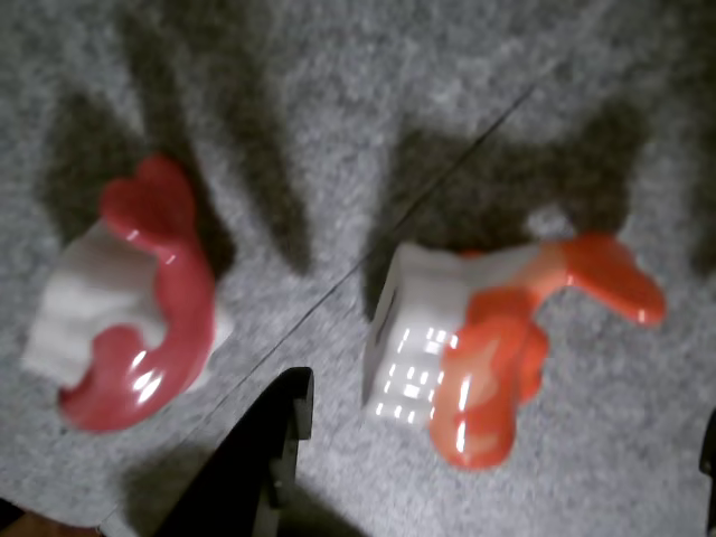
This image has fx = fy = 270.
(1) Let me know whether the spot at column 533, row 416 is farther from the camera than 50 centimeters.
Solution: no
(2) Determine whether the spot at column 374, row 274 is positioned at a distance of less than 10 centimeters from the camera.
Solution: no
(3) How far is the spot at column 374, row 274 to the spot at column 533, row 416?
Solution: roughly 15.4 centimeters
